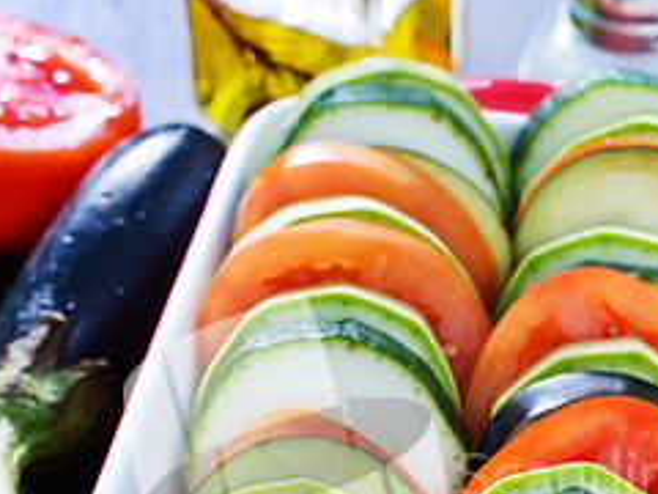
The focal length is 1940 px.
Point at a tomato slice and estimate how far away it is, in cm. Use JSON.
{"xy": [352, 267], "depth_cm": 51.4}
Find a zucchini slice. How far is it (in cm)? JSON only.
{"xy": [335, 393], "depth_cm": 49.2}
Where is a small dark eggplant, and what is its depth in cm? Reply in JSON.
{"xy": [80, 316], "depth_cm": 57.3}
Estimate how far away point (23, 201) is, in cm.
62.8
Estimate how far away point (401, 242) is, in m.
0.514
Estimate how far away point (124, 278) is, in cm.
58.6
